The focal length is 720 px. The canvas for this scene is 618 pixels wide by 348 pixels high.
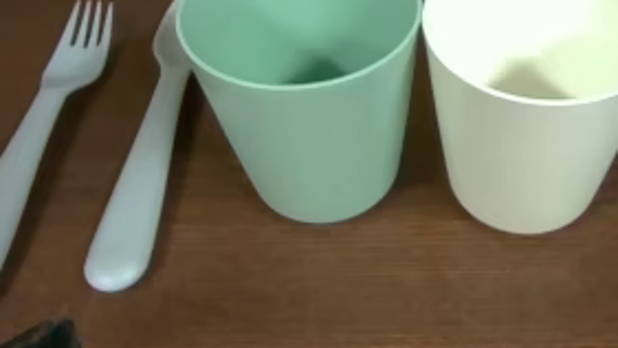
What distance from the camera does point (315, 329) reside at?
253mm

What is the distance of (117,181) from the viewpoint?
299mm

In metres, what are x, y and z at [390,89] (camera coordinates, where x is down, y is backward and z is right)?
(-0.026, -0.220, 0.025)

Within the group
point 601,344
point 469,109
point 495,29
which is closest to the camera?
point 469,109

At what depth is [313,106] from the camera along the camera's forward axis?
211 millimetres

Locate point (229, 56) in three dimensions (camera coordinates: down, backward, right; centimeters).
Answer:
(-4.1, -25.6, -2.7)

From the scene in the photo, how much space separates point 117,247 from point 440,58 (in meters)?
0.140

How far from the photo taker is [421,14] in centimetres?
21.8

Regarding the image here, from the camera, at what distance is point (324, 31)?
10.95 inches

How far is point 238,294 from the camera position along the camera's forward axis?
266 mm

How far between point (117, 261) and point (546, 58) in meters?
0.173

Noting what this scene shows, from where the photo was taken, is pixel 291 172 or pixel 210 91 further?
pixel 291 172

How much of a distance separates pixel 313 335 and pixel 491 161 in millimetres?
85

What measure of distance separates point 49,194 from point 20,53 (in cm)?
9.5

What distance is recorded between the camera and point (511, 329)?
240 millimetres

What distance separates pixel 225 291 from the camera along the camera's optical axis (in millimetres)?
268

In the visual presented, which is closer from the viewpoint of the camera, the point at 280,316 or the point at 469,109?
the point at 469,109

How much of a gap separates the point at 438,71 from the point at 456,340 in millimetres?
92

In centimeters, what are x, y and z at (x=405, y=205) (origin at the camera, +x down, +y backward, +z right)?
(1.2, -27.8, 3.8)

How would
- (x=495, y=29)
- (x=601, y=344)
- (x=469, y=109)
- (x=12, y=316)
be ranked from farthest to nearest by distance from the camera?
(x=12, y=316), (x=495, y=29), (x=601, y=344), (x=469, y=109)

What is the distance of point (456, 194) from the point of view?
27.0 centimetres

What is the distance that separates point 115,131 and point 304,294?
12.0 cm
